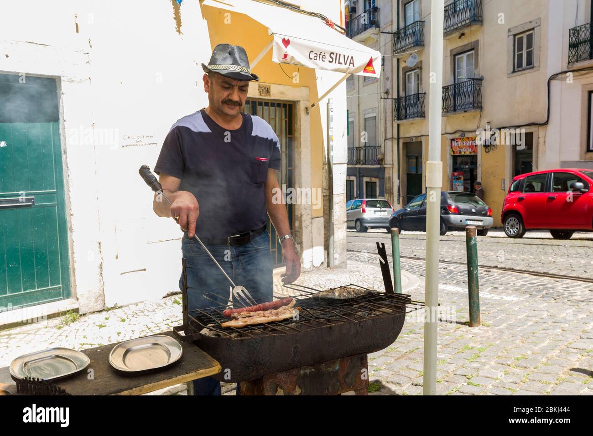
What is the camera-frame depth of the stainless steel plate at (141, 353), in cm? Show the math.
Opposite edges: (108, 360), (182, 348)
True span across the view ≈ 33.8 cm
Apparent span = sqrt((182 - 108)^2 + (360 - 348)^2) = 75 px
Focal length ≈ 520 px
Depth = focal length * true span / apparent span = 520 * 33.8 / 75 = 234.3 cm
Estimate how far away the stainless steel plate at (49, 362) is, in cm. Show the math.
Opposite edges: (9, 373), (87, 356)
True span across the view ≈ 34.4 cm
Apparent span = sqrt((87 - 9)^2 + (373 - 356)^2) = 80 px
Depth = focal length * true span / apparent span = 520 * 34.4 / 80 = 223.6 cm
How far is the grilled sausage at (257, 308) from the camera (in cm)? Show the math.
Opposite edges: (222, 314), (292, 300)
True span across the view ≈ 37.5 cm
Apparent span = sqrt((292 - 222)^2 + (314 - 300)^2) = 71 px
Depth = focal length * true span / apparent span = 520 * 37.5 / 71 = 274.6 cm
